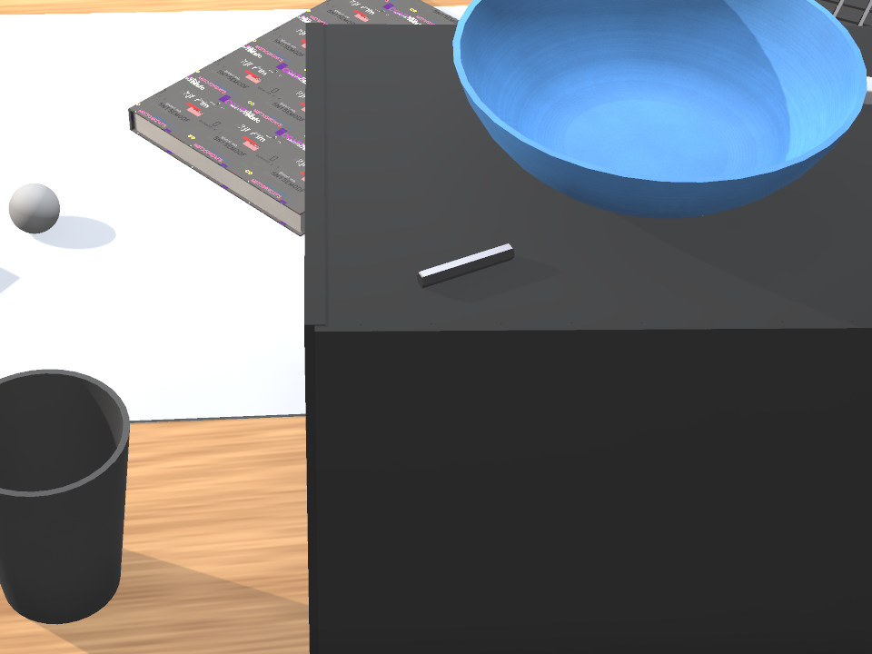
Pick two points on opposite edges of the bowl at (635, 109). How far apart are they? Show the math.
Actual size ~ 15.8 cm
Opposite edges: (473, 109), (860, 109)
Size in pixels = 860 - 473 = 387 px
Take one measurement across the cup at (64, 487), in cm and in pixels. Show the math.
Actual size ~ 12.2 cm
Opposite edges: (64, 370), (64, 622)
Size in pixels = 622 - 370 = 252 px
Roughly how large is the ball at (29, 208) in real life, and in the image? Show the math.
Actual size ~ 2.9 cm
Opposite edges: (8, 208), (59, 208)
Size in pixels = 59 - 8 = 51 px
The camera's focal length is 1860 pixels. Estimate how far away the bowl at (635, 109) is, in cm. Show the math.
Depth = focal length * actual size / size in pixels = 1860 * 15.8 / 387 = 75.9 cm
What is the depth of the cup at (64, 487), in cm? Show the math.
Depth = focal length * actual size / size in pixels = 1860 * 12.2 / 252 = 90.0 cm
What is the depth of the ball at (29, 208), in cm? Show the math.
Depth = focal length * actual size / size in pixels = 1860 * 2.9 / 51 = 105.8 cm
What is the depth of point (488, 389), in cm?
75.1
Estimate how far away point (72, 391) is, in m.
0.877
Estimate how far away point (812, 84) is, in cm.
81.1
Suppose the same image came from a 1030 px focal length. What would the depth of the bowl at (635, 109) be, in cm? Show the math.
Depth = focal length * actual size / size in pixels = 1030 * 15.8 / 387 = 42.1 cm
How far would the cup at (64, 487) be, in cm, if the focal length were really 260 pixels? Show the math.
Depth = focal length * actual size / size in pixels = 260 * 12.2 / 252 = 12.6 cm
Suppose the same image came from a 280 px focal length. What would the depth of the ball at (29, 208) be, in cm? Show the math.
Depth = focal length * actual size / size in pixels = 280 * 2.9 / 51 = 15.9 cm
